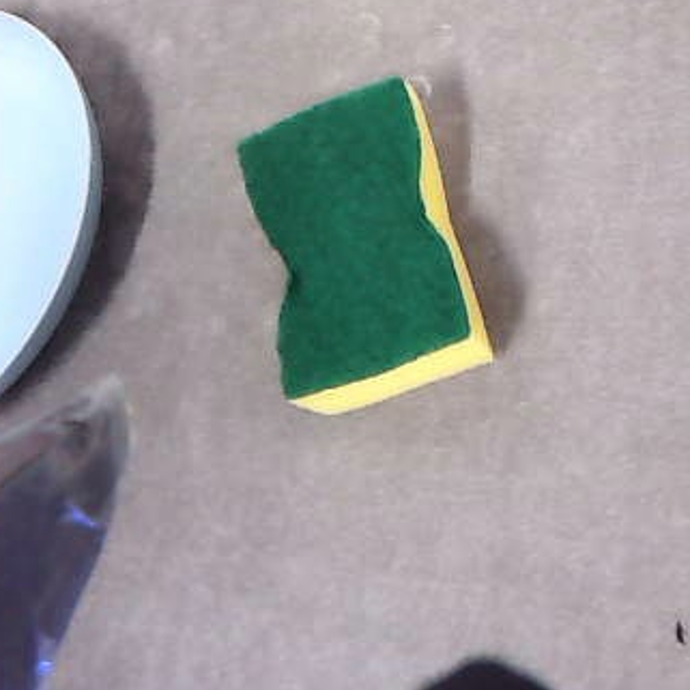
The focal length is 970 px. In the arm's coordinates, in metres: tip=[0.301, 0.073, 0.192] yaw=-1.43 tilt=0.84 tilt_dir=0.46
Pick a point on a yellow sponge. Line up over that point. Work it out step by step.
Yellow sponge: at (370, 246)
Where the gripper would land: (657, 544)
Error right in the picture ≈ -0.082 m
Error up in the picture ≈ 0.091 m
Picture right, in the arm's axes = (cos(yaw), sin(yaw)) = (cos(-1.43), sin(-1.43)) = (0.140, -0.990)
Picture up, in the arm's axes = (-sin(yaw), cos(yaw)) = (0.990, 0.140)
Move = error right × picture right + error up × picture up = -0.082 × (0.140, -0.990) + 0.091 × (0.990, 0.140) = (0.079, 0.094) m
Target = tip + move = (0.301, 0.073) + (0.079, 0.094) = (0.380, 0.167) m
Length of the move = √(0.079² + 0.094²) = 0.123 m
Lined up before moving (within 0.02 m)? 0.123 ≥ 0.02, so no
